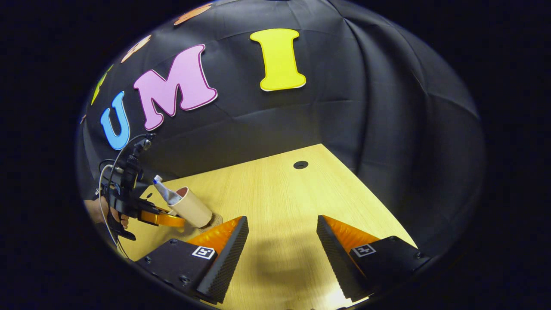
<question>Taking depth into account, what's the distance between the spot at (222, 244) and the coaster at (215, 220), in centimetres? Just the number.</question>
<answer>30.0</answer>
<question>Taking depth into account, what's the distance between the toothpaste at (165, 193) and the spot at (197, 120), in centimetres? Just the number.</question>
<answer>33.1</answer>
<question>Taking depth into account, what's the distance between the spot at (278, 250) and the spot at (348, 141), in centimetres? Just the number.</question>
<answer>54.5</answer>
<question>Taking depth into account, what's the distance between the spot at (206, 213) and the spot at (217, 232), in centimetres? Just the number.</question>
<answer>24.7</answer>
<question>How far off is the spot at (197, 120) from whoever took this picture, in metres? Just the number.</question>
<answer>0.441</answer>
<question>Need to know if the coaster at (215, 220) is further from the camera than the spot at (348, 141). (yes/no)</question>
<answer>no</answer>
